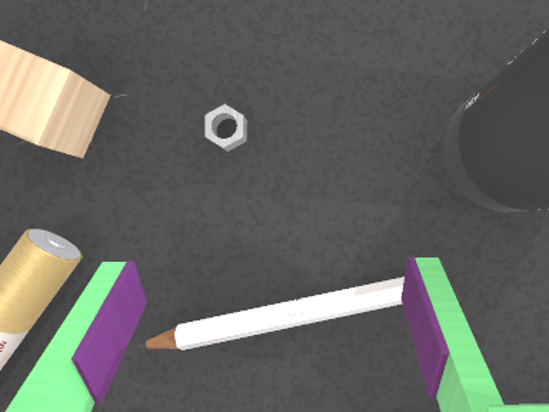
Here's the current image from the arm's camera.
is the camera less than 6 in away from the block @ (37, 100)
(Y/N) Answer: Y
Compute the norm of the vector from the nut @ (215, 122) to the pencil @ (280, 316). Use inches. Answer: 2.7 in
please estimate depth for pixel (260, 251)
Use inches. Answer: 5.5 in
